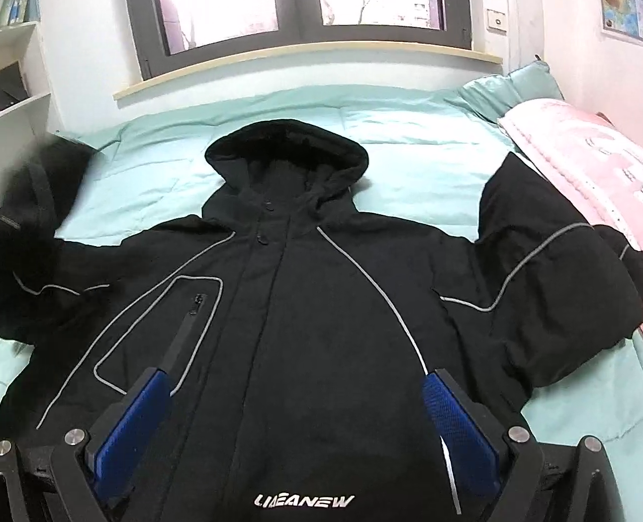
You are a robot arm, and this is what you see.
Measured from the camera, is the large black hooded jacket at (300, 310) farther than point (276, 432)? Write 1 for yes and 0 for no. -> 1
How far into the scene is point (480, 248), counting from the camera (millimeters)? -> 326 millimeters.
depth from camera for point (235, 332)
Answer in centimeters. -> 28.9 centimeters.
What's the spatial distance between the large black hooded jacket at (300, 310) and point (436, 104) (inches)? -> 34.3 inches.
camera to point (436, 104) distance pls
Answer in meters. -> 0.848 meters.
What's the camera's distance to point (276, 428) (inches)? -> 8.7 inches.
